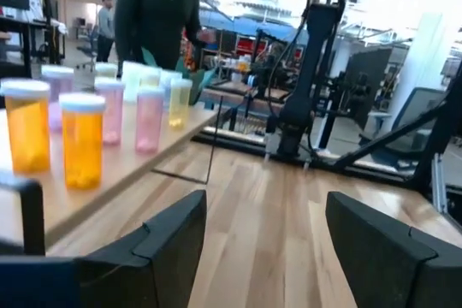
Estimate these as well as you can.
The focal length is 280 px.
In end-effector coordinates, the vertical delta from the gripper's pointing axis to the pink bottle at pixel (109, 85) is 31 mm up.
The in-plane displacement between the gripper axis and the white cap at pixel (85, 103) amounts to 108 mm left and 29 mm up.
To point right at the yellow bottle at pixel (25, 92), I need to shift 150 mm left and 34 mm up.
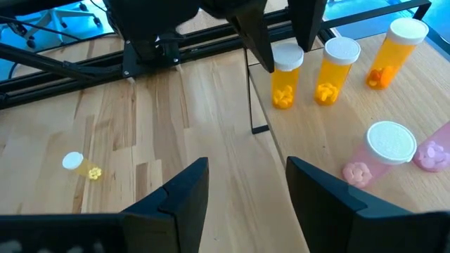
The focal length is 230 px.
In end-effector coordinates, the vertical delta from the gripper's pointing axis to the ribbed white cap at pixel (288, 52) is 47 mm up.
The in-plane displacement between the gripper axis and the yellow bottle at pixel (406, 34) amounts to 131 mm right and 62 mm up.
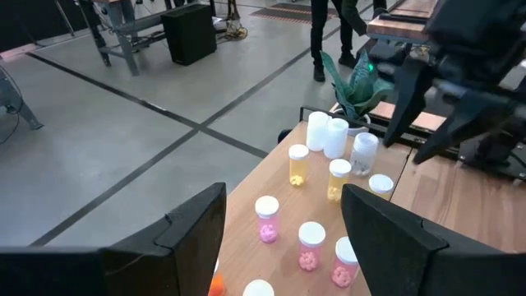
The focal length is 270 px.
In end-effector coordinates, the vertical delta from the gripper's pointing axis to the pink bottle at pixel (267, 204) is 102 mm down.
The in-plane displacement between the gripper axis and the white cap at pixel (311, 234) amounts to 36 mm right and 114 mm down.
